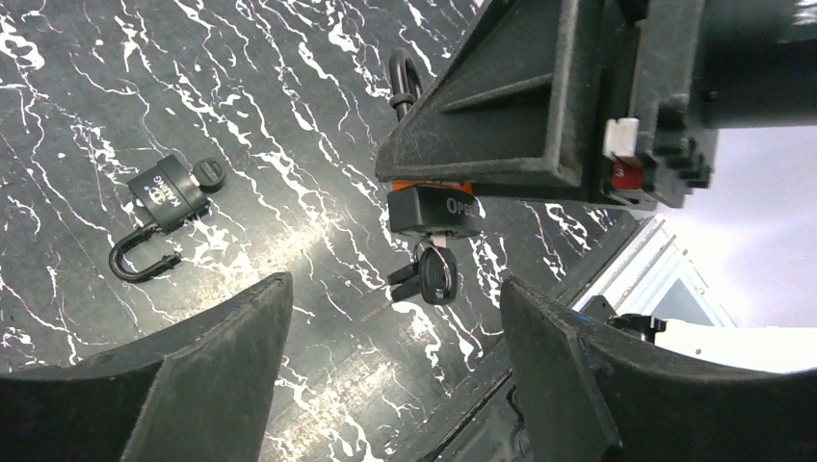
If the camera were pointing due north, would the black padlock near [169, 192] be east or west of the key near [437, 262]?
A) west B) east
Answer: A
If someone denied that the black padlock is nearer the camera than the key near [437, 262], would they be right or wrong?
A) right B) wrong
Answer: A
If a sideways scanning beam hits the key near [437, 262] after the black padlock, is it travelling toward the right or left?
A) right B) left
Answer: A
Assuming they are the same real size, which would fill more of this camera's frame, the black padlock or the key near [437, 262]?
A) the black padlock B) the key
Answer: B
Scanning the photo from top to bottom, which of the black padlock or the key near [437, 262] would you reach first?
A) the black padlock B) the key
Answer: A
